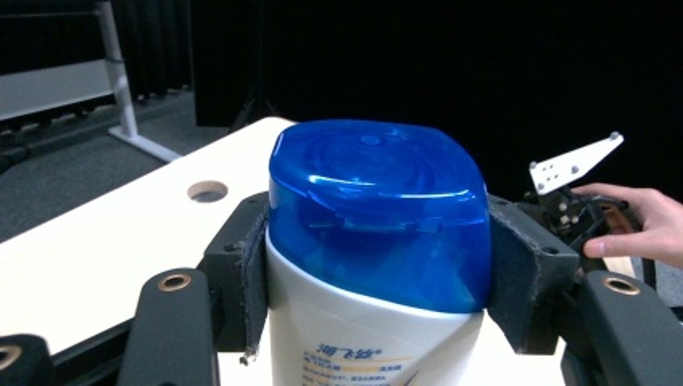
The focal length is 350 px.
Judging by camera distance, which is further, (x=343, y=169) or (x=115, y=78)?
(x=115, y=78)

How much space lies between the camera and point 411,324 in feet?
0.237

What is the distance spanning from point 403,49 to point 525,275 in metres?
1.243

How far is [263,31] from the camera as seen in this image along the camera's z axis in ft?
4.622

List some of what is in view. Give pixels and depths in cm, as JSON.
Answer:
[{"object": "bottle", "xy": [376, 242], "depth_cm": 6.9}]

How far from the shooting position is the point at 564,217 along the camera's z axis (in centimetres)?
34.4

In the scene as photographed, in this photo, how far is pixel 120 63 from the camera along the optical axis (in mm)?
1492

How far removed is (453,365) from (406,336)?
0.067ft

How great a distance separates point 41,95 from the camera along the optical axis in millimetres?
1327

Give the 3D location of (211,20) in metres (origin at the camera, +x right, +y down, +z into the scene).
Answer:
(-0.503, -0.678, 1.362)

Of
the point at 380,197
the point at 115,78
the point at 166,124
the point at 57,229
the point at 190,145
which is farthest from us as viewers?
the point at 166,124

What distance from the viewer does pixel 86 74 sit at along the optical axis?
1.437 meters

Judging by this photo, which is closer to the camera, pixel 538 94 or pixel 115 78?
pixel 538 94

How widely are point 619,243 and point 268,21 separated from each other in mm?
1425

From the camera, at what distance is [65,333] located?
27.1cm

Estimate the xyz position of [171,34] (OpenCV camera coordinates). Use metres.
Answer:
(-1.000, -0.940, 2.057)

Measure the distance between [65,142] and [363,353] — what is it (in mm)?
2020

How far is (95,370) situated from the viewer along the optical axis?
59 millimetres
